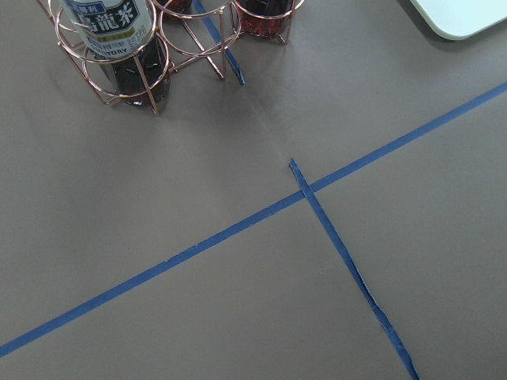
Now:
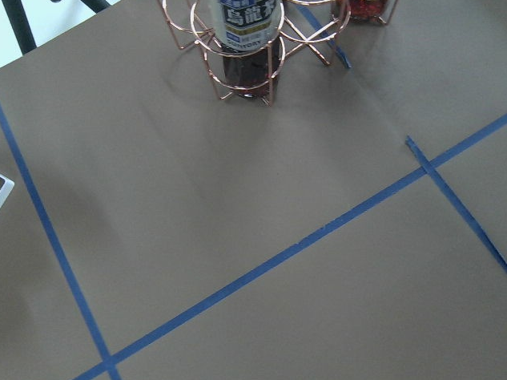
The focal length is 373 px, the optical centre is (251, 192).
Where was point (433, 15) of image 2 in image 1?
[332, 40]
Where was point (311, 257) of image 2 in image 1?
[180, 276]
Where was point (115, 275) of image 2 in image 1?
out of view
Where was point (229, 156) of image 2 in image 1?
[108, 164]
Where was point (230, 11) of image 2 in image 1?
[80, 16]
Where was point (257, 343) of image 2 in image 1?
[112, 363]
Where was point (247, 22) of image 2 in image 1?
[103, 29]
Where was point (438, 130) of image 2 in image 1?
[321, 155]
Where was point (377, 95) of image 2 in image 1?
[267, 114]
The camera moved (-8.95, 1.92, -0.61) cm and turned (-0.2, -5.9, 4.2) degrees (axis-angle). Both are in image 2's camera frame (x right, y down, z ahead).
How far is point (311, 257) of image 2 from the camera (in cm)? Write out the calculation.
Same point in image 1: (180, 276)
Lens distortion: small
Without the rotation = (180, 276) rotated by (0.2, 5.9, -4.2) degrees = (225, 277)
Disparity in x = 225 - 311 = -86 px
Pixels from centre = 225 - 251 = -26 px
Depth = (focal length * move right - pixels from centre * move ahead) / disparity = (373 * (-8.95) - (-26) * (-0.61)) / (-86) = (-3338.35 - 15.86) / (-86) = -3354.21 / (-86) = 39.0 cm
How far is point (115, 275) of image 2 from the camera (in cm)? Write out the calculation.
Same point in image 1: out of view, so can't triangulate
Estimated depth: about 40.5 cm
